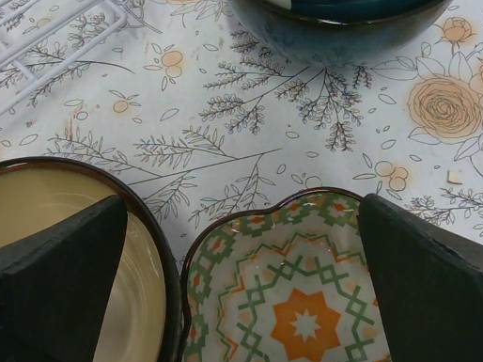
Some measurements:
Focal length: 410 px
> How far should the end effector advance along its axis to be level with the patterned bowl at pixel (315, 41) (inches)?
2.7 inches
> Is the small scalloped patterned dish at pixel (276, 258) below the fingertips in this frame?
yes
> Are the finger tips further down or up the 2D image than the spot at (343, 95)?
down
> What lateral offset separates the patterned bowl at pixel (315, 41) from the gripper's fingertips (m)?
0.032 meters right
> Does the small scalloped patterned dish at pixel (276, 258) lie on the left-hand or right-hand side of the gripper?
right
